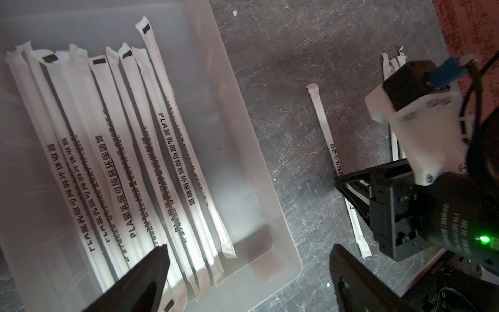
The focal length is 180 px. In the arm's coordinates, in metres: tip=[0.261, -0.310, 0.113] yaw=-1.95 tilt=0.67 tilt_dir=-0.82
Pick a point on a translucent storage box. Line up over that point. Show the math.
Translucent storage box: pixel (56, 282)
Where the gripper would land: (219, 217)
Error right in the picture ≈ -0.134 m
Error up in the picture ≈ -0.043 m
Picture right, in the arm's axes = (cos(yaw), sin(yaw)) = (cos(-1.95), sin(-1.95)) = (-0.370, -0.929)
Picture up, in the arm's axes = (-sin(yaw), cos(yaw)) = (0.929, -0.370)
Move = error right * picture right + error up * picture up = -0.134 * (-0.370, -0.929) + (-0.043) * (0.929, -0.370) = (0.010, 0.140) m
Goal = tip + move = (0.261, -0.310) + (0.010, 0.140) = (0.271, -0.170) m
Distance to move = sqrt(0.010^2 + 0.140^2) = 0.140 m
Lined up to begin with (within 0.02 m)? 0.140 >= 0.02, so no
